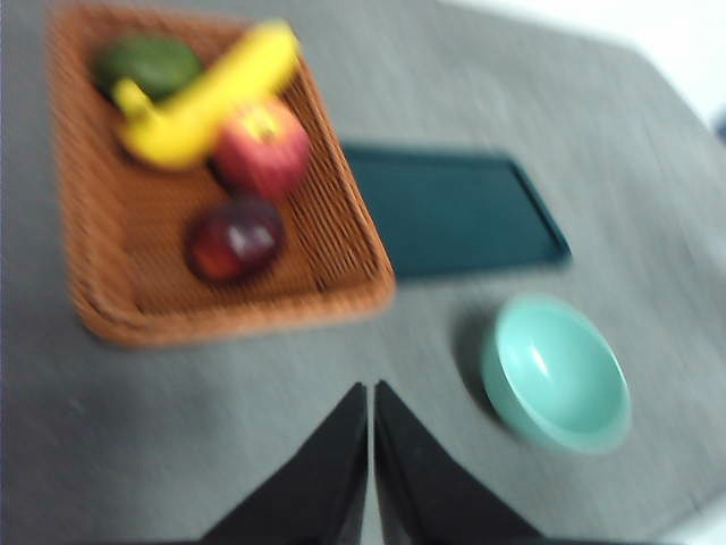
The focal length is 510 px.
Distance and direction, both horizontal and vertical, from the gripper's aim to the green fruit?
158 millimeters left, 81 millimeters up.
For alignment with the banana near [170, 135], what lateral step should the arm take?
138 millimeters left.
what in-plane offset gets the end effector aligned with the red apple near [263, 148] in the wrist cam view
78 millimeters left, 26 millimeters up.
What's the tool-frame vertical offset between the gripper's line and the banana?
35 millimeters up.
